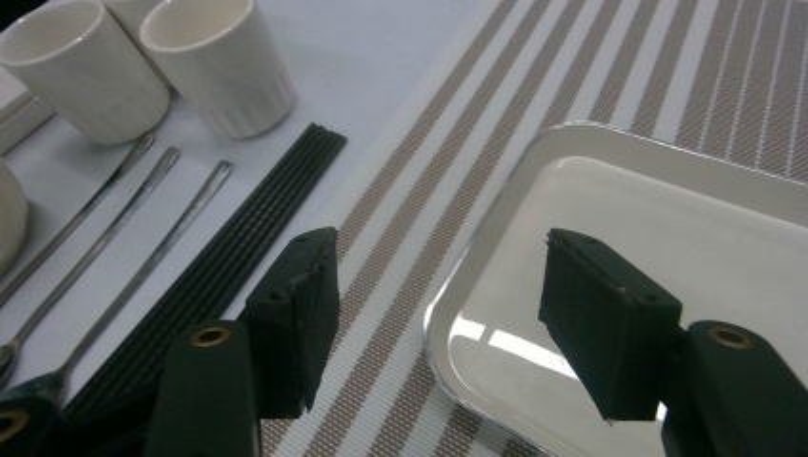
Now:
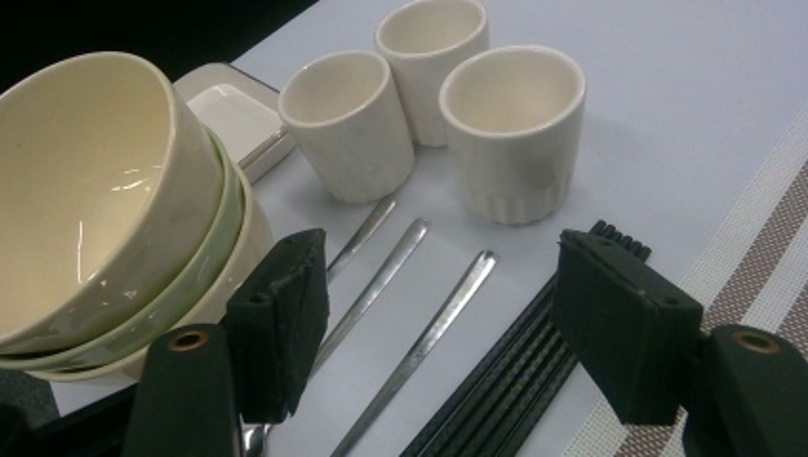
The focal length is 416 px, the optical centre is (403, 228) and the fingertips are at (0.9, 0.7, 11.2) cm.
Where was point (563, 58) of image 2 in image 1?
out of view
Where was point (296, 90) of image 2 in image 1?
[14, 38]
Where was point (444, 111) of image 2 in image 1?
[142, 37]
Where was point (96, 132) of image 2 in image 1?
out of view
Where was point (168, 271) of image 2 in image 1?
out of view
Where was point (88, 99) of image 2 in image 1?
out of view
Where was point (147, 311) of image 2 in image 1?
out of view
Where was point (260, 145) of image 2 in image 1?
[7, 105]
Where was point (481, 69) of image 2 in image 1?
[181, 4]
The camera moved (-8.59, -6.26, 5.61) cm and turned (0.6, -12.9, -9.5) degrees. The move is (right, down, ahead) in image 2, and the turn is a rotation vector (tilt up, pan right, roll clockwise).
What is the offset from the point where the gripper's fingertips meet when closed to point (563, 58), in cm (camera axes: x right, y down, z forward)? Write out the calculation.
Match in image 1: out of view, so can't triangulate
Depth ~ 18.6 cm
Right of the camera = (x - centre x) * depth / focal length = (563 - 403) * 18.6 / 416 = 7.2 cm
Down from the camera = (y - centre y) * depth / focal length = (58 - 228) * 18.6 / 416 = -7.6 cm
Offset = (right, down, depth) - fingertips = (7.2, -7.6, 18.6) - (0.9, 0.7, 11.2) = (6.3, -8.3, 7.4) cm
If I closed now, would that point be between the fingertips? no
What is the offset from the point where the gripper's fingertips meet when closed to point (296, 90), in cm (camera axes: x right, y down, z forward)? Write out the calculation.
Match in image 1: (14, 38)
Lens distortion: small
Without the rotation = (14, 38) rotated by (-0.6, 12.9, 9.5) degrees = (191, 26)
Shift in x = 191 - 296 = -105 px
Pixels from centre = 191 - 403 = -212 px
Depth = (focal length * move right - pixels from centre * move ahead) / shift = (416 * (-8.59) - (-212) * 5.61) / (-105) = (-3573.44 - (-1189.32)) / (-105) = -2384.12 / (-105) = 22.7 cm
Right of the camera = (x - centre x) * depth / focal length = (296 - 403) * 22.7 / 416 = -5.8 cm
Down from the camera = (y - centre y) * depth / focal length = (90 - 228) * 22.7 / 416 = -7.5 cm
Offset = (right, down, depth) - fingertips = (-5.8, -7.5, 22.7) - (0.9, 0.7, 11.2) = (-6.7, -8.2, 11.5) cm
If I closed now, would that point be between the fingertips? no
